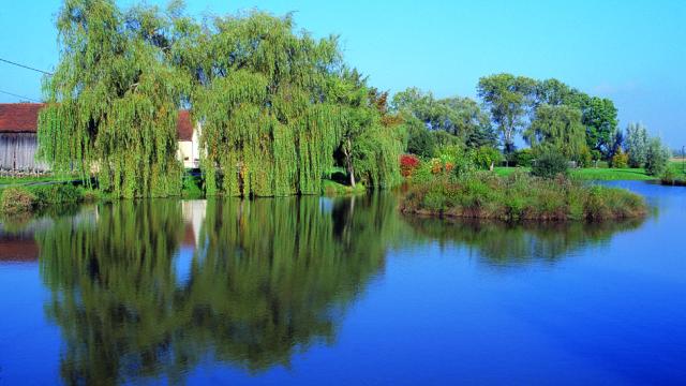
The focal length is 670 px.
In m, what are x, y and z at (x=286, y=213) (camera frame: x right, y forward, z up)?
(-2.18, 26.03, -0.81)

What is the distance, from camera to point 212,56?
3234cm

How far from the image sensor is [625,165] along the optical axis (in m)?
76.4

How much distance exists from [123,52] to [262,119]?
6811 mm

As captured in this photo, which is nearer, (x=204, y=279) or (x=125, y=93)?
(x=204, y=279)

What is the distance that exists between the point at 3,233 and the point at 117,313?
11065mm

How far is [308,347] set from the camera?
950 centimetres

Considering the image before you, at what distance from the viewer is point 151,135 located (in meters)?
29.5

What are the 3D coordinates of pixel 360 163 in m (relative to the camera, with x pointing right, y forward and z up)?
(1.07, 40.50, 1.78)

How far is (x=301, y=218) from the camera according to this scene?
24.8 metres

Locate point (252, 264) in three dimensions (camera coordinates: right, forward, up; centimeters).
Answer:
(-207, 1534, -163)

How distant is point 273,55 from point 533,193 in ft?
46.2

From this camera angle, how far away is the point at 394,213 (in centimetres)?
2723

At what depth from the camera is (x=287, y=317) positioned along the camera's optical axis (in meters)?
10.9

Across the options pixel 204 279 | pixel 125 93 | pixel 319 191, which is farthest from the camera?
pixel 319 191

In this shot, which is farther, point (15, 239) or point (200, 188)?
point (200, 188)

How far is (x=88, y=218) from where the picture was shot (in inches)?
938

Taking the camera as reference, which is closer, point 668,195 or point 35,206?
point 35,206

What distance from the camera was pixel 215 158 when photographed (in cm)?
3222

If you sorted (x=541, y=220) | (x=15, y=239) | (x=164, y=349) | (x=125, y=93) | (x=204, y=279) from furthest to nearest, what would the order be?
(x=125, y=93) → (x=541, y=220) → (x=15, y=239) → (x=204, y=279) → (x=164, y=349)

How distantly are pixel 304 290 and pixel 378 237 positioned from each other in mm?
7696

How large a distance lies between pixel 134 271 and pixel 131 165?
1630 cm

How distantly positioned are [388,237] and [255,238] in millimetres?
3992
